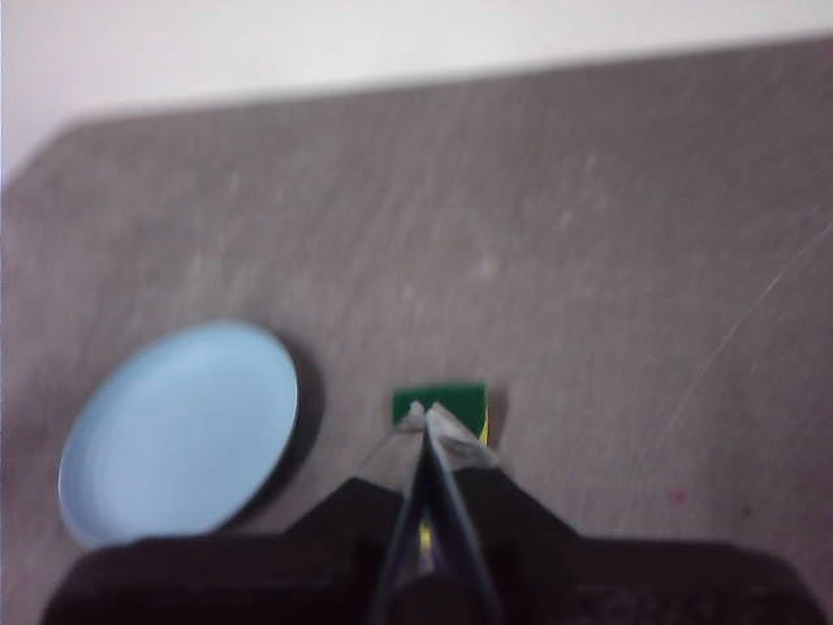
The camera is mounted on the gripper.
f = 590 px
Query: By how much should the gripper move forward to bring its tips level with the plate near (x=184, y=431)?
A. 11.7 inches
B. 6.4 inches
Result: A.
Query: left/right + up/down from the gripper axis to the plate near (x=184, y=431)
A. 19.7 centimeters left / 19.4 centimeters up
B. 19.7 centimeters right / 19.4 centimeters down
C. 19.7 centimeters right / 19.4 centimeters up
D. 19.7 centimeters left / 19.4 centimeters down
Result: D.
